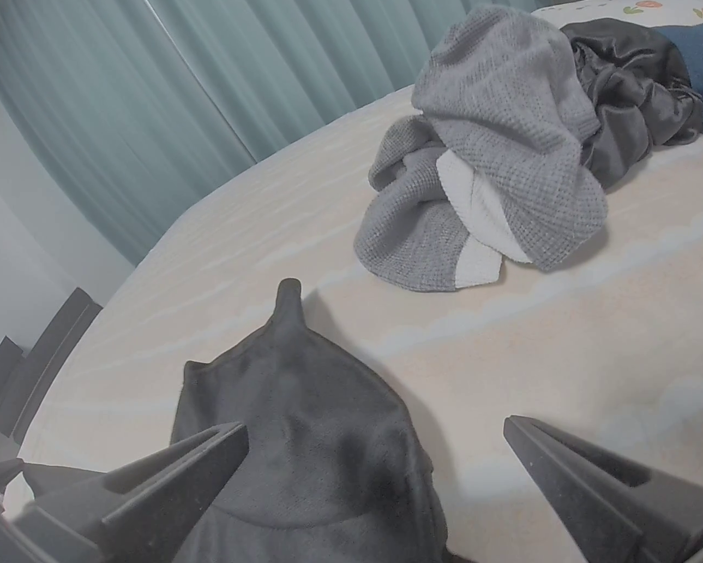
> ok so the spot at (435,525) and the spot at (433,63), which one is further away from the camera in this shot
the spot at (433,63)
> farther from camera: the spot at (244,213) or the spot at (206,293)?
the spot at (244,213)
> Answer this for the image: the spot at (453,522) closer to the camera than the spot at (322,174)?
yes
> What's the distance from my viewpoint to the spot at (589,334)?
100 millimetres
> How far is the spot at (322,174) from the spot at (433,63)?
313 millimetres
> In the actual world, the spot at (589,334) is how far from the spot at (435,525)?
102 millimetres
